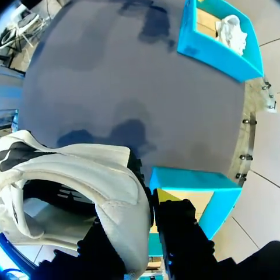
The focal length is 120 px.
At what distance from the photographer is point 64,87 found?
342mm

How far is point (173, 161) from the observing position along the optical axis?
40.1 cm

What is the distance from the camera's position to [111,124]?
14.65 inches

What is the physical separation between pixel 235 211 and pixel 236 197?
68.29 inches

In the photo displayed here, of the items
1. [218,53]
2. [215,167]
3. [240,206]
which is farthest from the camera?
[240,206]

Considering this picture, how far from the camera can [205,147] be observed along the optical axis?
1.294 feet

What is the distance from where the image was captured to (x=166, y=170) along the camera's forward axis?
15.01 inches

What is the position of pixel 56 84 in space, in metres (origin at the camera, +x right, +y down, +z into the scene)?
(-0.304, -0.203, 0.337)

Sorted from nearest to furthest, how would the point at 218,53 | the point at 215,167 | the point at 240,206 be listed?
the point at 218,53 < the point at 215,167 < the point at 240,206

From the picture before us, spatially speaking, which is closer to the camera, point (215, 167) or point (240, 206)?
point (215, 167)

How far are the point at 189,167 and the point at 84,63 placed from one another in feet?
1.72

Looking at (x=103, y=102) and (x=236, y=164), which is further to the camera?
(x=236, y=164)

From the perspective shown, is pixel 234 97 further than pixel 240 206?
No

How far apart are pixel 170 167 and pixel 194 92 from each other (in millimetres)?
269

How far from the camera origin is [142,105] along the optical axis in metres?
0.36

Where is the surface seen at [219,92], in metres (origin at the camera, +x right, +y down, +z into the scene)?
(0.289, -0.178, 0.358)

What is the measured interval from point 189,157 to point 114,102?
30.7 centimetres

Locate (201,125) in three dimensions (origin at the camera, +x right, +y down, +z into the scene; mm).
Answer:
(209, -52, 380)

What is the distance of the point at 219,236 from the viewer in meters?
1.30

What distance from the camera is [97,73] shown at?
0.34 m

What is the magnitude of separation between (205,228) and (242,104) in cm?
56.9

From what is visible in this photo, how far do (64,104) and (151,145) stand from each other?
1.091 ft

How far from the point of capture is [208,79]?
0.35 m
